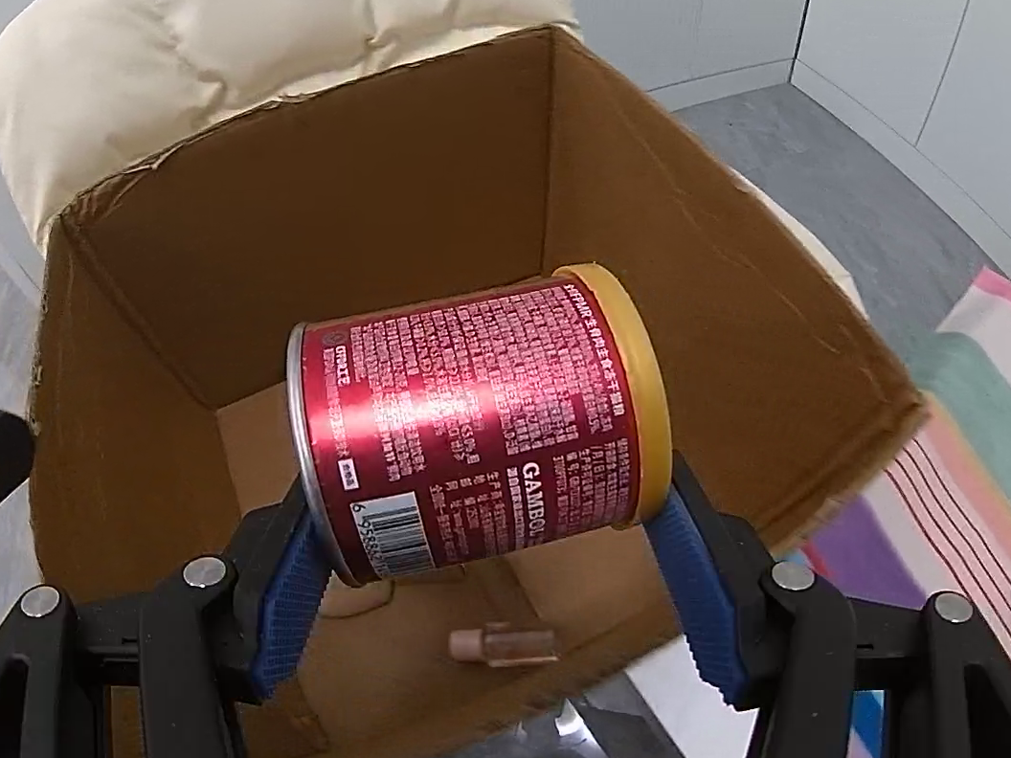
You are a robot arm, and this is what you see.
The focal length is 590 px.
Does the red can measure less than 3cm from side to side?
(1) Yes
(2) No
(2) No
How far is it from the box at (497, 162) over to the red can at (497, 421)?
(1) 29cm
(2) 51cm
(3) 17cm
(1) 29cm
